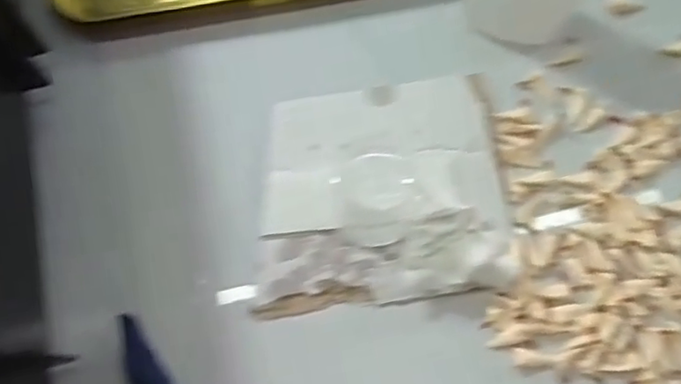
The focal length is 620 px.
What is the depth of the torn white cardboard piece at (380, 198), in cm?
24.3
